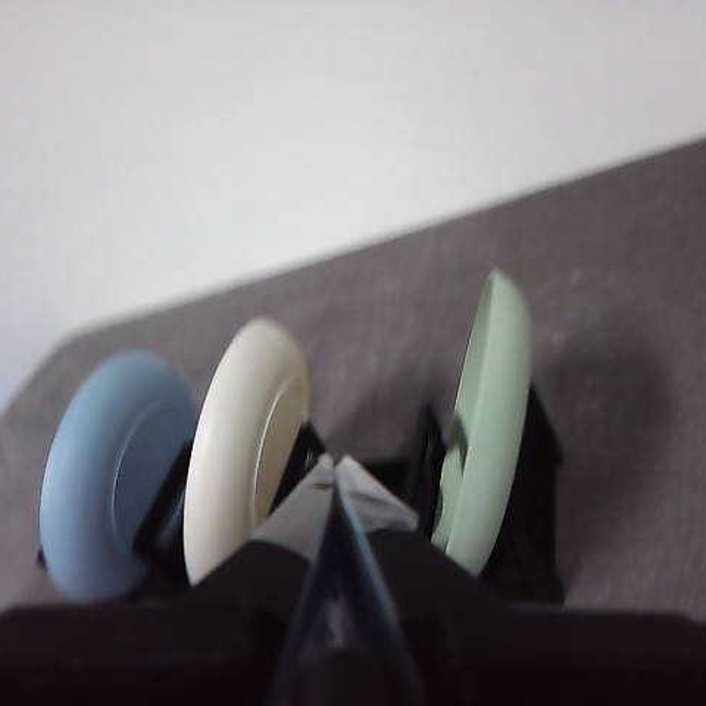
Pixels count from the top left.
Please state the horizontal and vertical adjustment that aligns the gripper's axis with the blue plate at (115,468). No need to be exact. left 16 centimetres, down 18 centimetres
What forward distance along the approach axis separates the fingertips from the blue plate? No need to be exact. 29 centimetres
